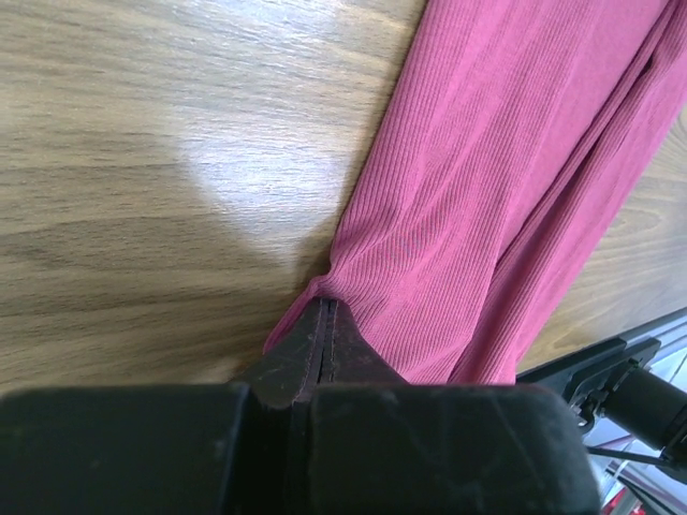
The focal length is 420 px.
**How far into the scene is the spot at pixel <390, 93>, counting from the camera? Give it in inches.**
approximately 5.1 inches

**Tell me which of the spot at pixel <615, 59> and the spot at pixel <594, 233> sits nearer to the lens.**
the spot at pixel <615, 59>

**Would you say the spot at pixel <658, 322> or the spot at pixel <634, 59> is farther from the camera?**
the spot at pixel <658, 322>

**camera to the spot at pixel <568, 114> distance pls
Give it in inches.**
approximately 7.0 inches

